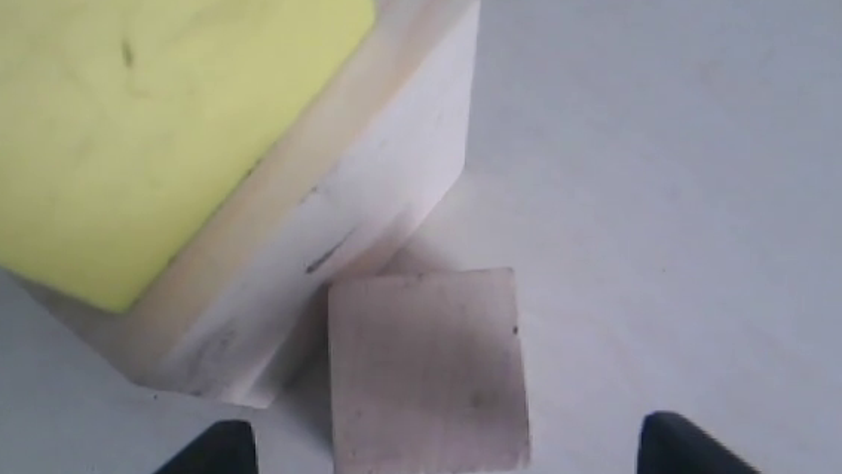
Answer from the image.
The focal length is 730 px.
Q1. If both were the same real size, which would look smaller in the photo: the yellow cube seen at 138,69 or the small pale wood cube seen at 429,393?
A1. the small pale wood cube

Q2. In the camera image, which way does the gripper travel when it goes straight from the small pale wood cube seen at 429,393 over to the yellow cube seen at 138,69: right or left?
A2. left

Q3. Suppose a tracker confused the two and placed the yellow cube seen at 138,69 at the small pale wood cube seen at 429,393's location. In the image, is its error toward the left or right?
A3. right

Q4. Moving straight at a fixed speed, which of the yellow cube seen at 138,69 or the small pale wood cube seen at 429,393 would take the camera fewer seconds to touch?
A4. the yellow cube

